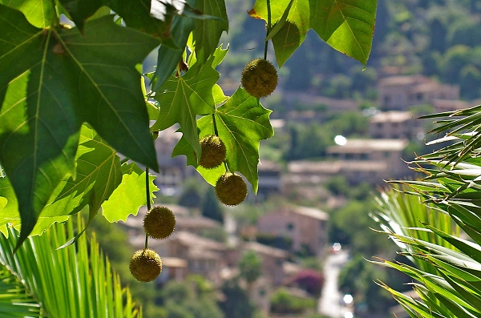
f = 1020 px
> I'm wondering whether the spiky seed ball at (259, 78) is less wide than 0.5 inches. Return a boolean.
False
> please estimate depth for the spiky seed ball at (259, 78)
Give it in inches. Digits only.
31.0
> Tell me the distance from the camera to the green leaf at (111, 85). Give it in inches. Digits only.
24.4
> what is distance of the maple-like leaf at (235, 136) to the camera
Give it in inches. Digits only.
34.3
